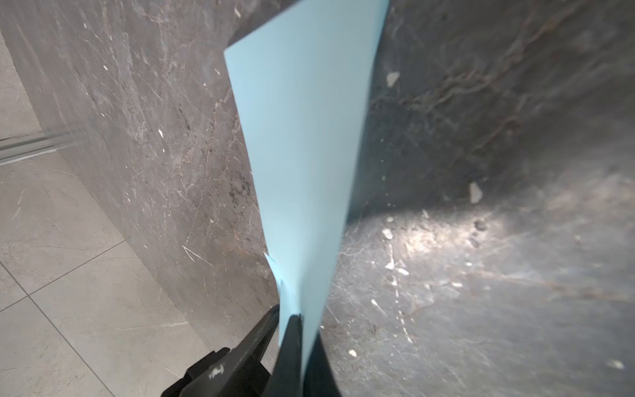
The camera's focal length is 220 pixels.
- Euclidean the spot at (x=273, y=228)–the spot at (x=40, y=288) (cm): 66
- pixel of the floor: (x=481, y=275)
